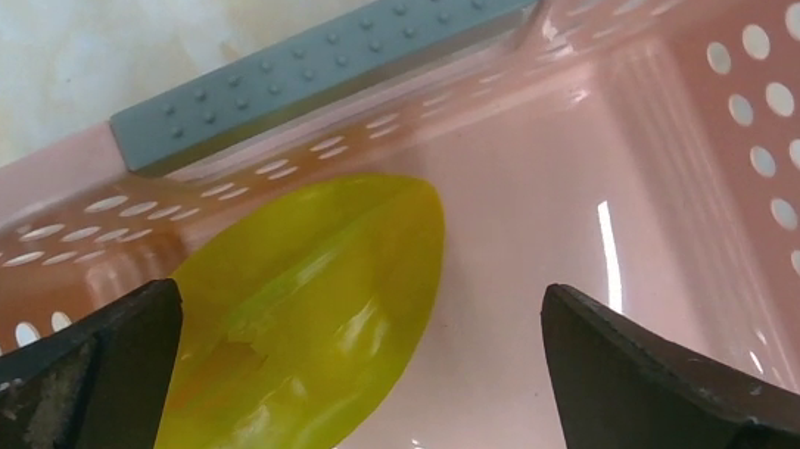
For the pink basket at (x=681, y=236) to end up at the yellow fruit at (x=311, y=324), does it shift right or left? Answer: Left
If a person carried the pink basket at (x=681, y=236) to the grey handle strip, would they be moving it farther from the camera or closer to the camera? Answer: Closer
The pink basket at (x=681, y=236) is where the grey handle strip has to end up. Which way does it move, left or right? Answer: Right
